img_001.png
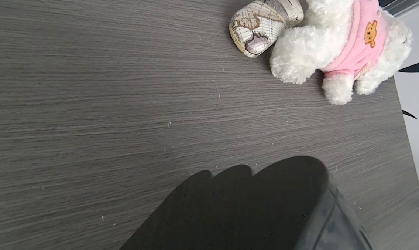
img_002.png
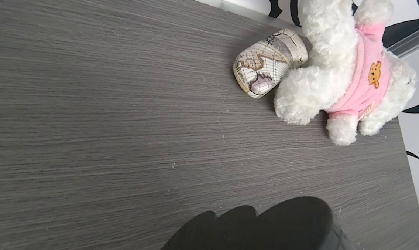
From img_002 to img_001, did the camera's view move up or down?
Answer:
down
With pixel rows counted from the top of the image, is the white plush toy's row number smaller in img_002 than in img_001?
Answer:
no
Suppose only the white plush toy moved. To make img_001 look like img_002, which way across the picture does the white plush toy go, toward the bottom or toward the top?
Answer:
toward the bottom
